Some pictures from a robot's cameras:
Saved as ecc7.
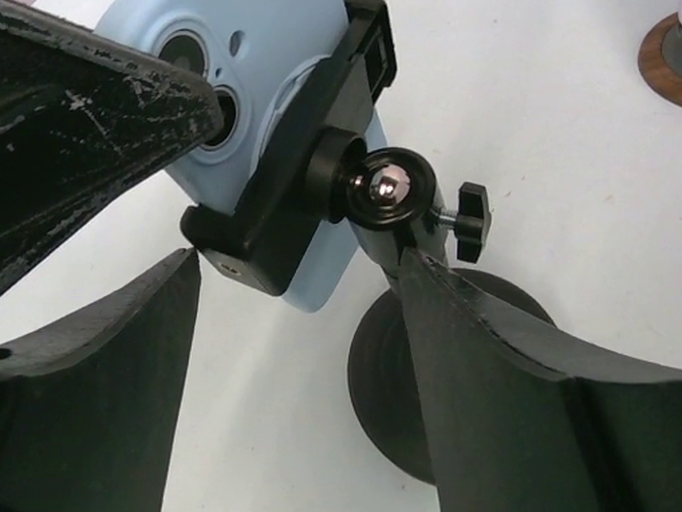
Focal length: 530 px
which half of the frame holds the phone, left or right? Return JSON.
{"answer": "left"}

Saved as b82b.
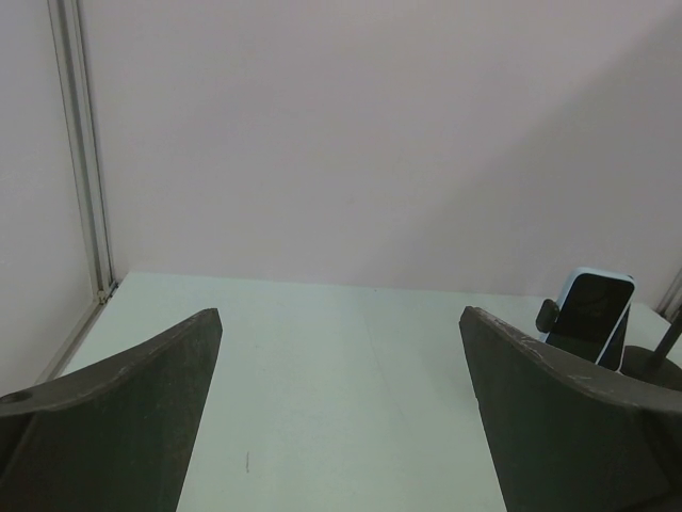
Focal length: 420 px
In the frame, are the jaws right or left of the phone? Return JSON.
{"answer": "left"}

